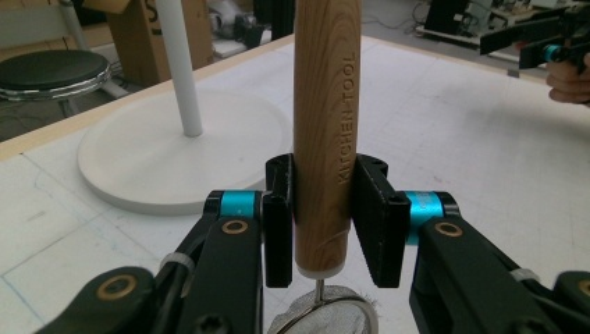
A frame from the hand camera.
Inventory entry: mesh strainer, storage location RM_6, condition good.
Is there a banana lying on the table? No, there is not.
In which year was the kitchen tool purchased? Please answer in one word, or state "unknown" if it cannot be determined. Unknown
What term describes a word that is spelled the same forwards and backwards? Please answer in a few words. It is a palindrome.
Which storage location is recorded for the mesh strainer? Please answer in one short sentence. The recorded storage location is RM_6.
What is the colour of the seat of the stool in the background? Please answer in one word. Black
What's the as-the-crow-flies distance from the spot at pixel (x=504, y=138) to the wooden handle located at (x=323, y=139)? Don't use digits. Fifteen inches.
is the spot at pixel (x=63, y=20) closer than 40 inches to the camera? No.
